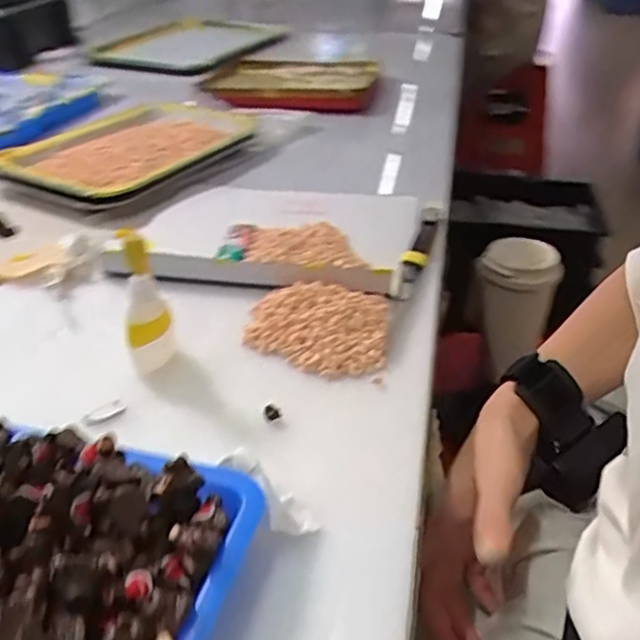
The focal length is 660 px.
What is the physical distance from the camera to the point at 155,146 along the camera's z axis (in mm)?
731

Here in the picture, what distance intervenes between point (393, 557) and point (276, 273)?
25.0 centimetres

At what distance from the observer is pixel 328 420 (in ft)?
1.29

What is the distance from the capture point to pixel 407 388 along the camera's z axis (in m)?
0.41

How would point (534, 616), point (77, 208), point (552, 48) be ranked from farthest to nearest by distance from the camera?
point (552, 48), point (77, 208), point (534, 616)

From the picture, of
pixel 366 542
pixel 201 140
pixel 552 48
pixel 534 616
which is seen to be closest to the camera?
pixel 366 542

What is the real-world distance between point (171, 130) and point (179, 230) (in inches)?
8.76

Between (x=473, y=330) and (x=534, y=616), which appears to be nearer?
(x=534, y=616)

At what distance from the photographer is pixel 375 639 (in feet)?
0.89

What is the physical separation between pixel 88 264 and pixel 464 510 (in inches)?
13.57

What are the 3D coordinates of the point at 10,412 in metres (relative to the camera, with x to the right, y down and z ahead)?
(-0.235, 0.070, 0.502)

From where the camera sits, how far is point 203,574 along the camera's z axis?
0.887 feet

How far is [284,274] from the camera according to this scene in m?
0.50

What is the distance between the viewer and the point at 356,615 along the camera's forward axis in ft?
0.92

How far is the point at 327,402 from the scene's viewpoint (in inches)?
15.89

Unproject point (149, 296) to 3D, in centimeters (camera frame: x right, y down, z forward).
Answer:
(-10.6, -1.4, 40.8)

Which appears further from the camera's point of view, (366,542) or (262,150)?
(262,150)

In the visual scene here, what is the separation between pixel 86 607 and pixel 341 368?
216 millimetres

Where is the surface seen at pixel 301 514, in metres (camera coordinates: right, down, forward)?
(-0.009, 0.096, 0.325)

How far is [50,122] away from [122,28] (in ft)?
3.65

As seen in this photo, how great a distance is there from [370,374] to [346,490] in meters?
0.09

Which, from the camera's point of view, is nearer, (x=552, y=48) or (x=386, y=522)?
(x=386, y=522)

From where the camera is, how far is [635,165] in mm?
2461
